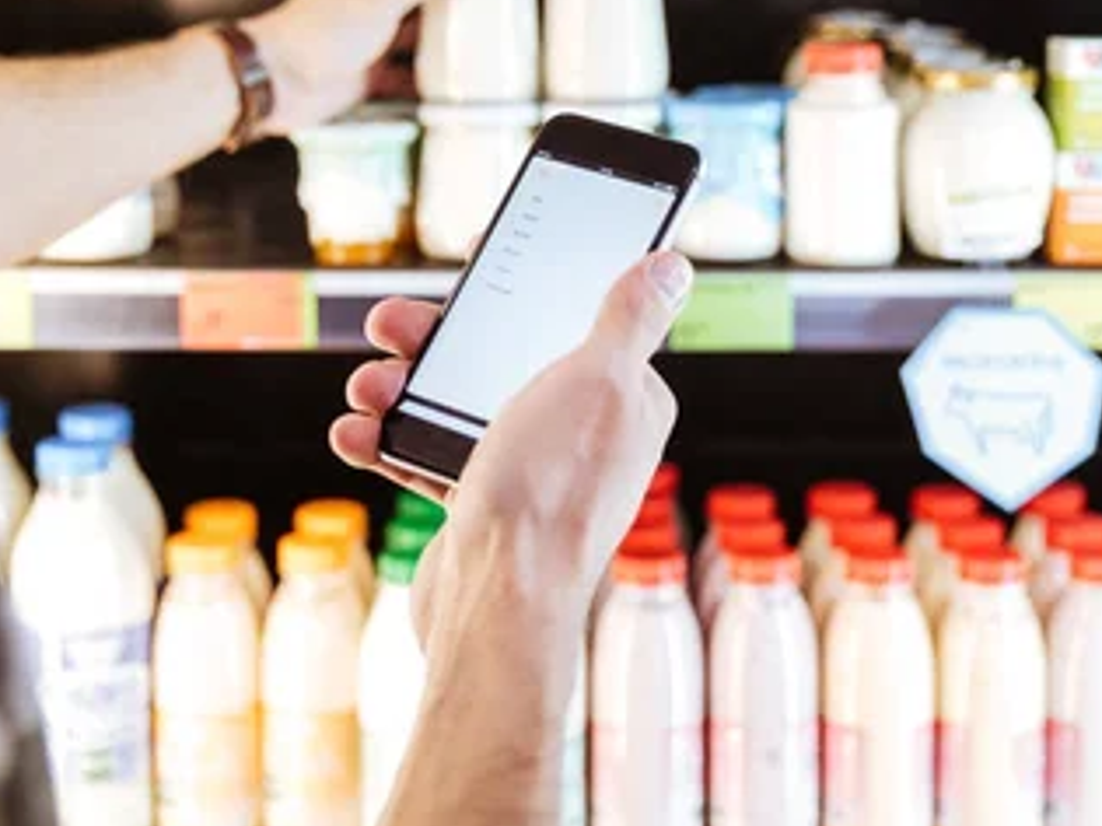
I'm wondering whether the glass jar at 977,166 is less wide than 0.06 m.
A: Yes
B: No
B: No
What's the spatial distance between the glass jar at 977,166 and the plastic bottle at 89,652?
A: 0.94 m
B: 0.25 m
C: 0.61 m
D: 0.39 m
C: 0.61 m
camera to the glass jar at 977,166 distance pls
A: 6.04 m
B: 3.40 m
C: 10.71 m
D: 1.92 m
D: 1.92 m
depth from camera for the plastic bottle at 89,652
A: 1.98 m
B: 1.38 m
A: 1.98 m
